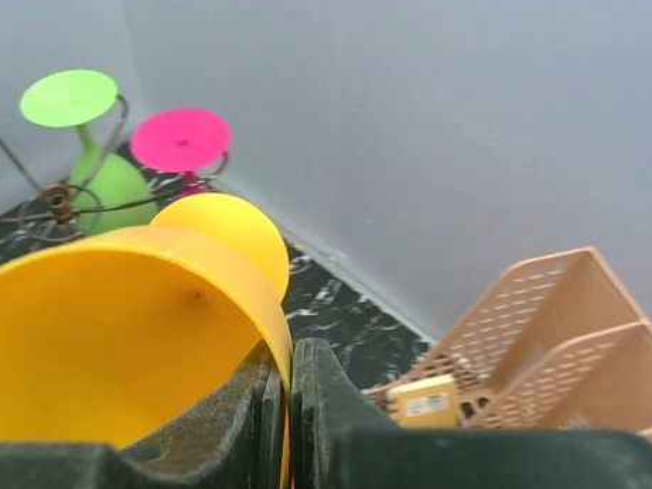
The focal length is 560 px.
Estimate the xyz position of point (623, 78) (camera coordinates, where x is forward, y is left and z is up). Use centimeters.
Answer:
(45.7, -23.8, 13.3)

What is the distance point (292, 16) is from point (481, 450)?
2.203ft

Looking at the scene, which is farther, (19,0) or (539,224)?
(19,0)

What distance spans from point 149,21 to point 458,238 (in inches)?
21.34

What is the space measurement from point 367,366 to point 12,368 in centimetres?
58.7

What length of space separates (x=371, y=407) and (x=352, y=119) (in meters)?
0.601

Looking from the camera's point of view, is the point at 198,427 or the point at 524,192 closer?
the point at 198,427

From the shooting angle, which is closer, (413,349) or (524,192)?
(524,192)

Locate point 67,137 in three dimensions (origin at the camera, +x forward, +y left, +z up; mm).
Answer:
(872, 404, 166)

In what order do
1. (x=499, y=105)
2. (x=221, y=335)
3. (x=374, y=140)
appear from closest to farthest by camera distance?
(x=221, y=335), (x=499, y=105), (x=374, y=140)

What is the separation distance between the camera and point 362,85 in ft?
2.076

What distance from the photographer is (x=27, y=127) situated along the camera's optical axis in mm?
811

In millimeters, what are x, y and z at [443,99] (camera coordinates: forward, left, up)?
(575, -118, 146)

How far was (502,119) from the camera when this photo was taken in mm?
544

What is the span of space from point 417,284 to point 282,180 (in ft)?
0.811

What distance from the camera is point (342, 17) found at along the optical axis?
604 mm

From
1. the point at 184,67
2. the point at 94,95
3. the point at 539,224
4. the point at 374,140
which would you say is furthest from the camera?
the point at 184,67

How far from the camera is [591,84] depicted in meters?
0.475

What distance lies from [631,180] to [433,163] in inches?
7.94

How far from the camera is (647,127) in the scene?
46.3 centimetres

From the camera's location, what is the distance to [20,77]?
30.01 inches

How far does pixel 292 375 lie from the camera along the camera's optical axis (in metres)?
0.119

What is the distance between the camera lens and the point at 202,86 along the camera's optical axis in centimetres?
82.0
